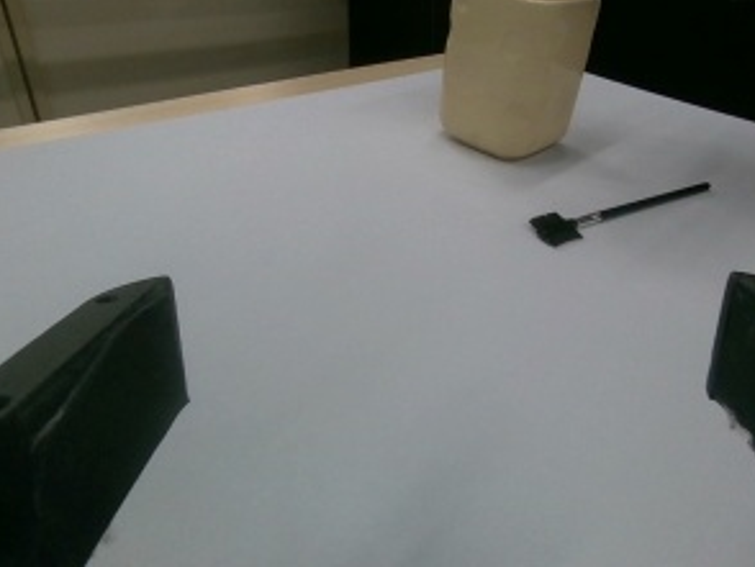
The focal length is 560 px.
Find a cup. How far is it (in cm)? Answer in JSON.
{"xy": [520, 37], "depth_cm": 35.6}
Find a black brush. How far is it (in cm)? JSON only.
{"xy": [558, 229], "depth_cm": 32.4}
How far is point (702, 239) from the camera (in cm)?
33.4
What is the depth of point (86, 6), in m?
1.312
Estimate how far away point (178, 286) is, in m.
0.260
